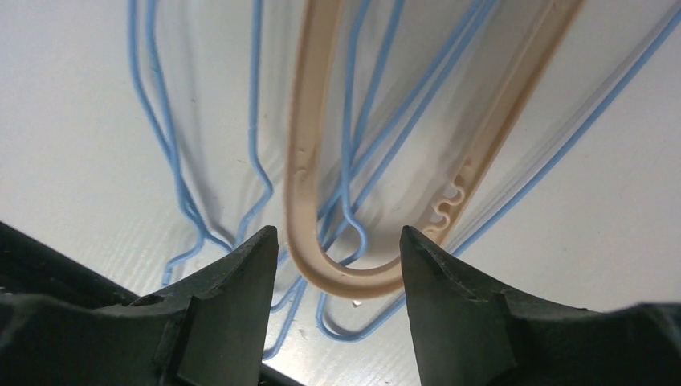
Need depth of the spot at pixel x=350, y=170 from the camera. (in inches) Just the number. 7.2
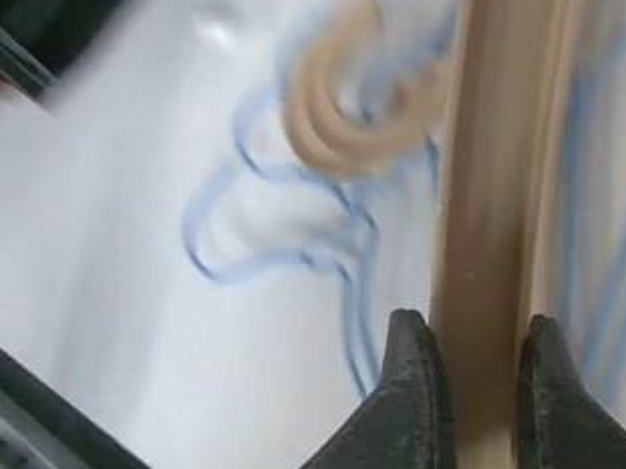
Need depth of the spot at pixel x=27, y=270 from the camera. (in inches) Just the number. 26.1
